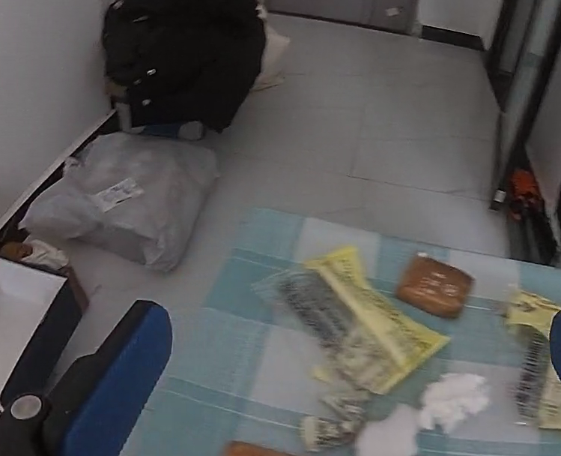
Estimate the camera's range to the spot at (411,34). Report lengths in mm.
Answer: About 2288 millimetres.
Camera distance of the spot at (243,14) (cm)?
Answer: 113.8 centimetres.
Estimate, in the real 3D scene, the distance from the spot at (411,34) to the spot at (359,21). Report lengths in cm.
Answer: approx 30.1 centimetres
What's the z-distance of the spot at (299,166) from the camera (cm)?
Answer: Depth: 128.9 centimetres.
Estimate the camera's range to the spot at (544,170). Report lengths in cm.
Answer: The spot at (544,170) sits about 110.0 centimetres away.
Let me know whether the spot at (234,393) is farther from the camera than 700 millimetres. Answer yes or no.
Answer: no
